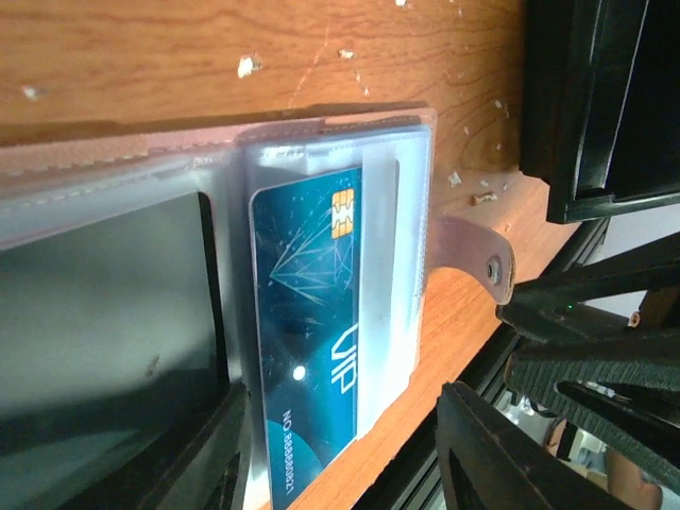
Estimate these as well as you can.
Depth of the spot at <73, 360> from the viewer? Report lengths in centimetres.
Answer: about 6.8 cm
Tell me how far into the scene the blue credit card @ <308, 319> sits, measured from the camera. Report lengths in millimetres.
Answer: about 102 mm
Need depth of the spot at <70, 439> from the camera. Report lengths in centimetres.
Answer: about 7.1 cm
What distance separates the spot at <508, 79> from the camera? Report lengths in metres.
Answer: about 0.186 m
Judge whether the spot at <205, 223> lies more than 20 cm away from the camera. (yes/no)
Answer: no
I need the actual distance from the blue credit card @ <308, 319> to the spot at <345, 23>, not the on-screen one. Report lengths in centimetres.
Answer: about 7.2 cm
